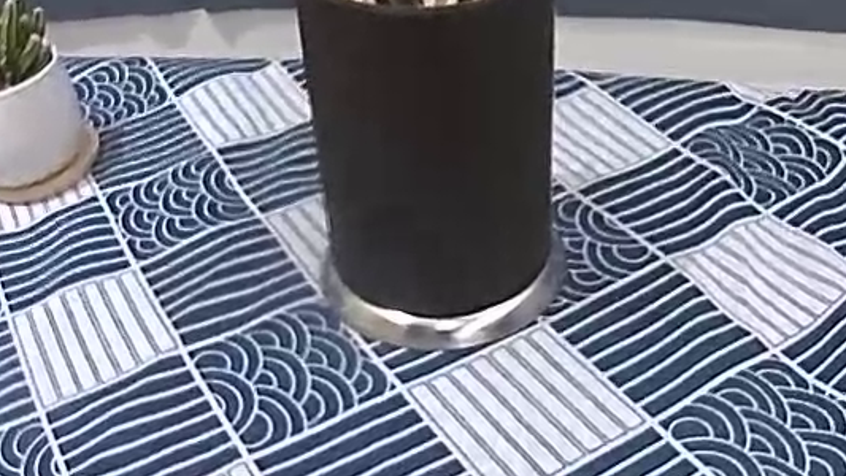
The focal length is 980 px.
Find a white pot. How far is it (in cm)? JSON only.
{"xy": [23, 143], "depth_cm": 51.6}
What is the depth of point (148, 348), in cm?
44.0
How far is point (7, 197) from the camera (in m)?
0.533
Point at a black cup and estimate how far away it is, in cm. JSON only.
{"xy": [429, 107], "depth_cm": 37.4}
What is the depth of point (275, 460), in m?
0.391
